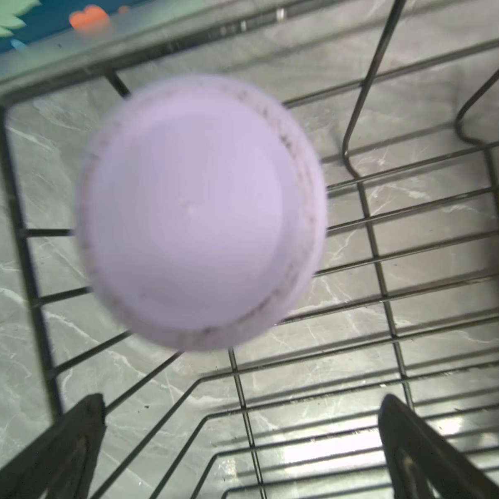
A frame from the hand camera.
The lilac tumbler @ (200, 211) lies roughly 68 millimetres from the fingertips.
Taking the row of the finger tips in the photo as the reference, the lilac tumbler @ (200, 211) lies above it.
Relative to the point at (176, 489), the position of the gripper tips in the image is higher.
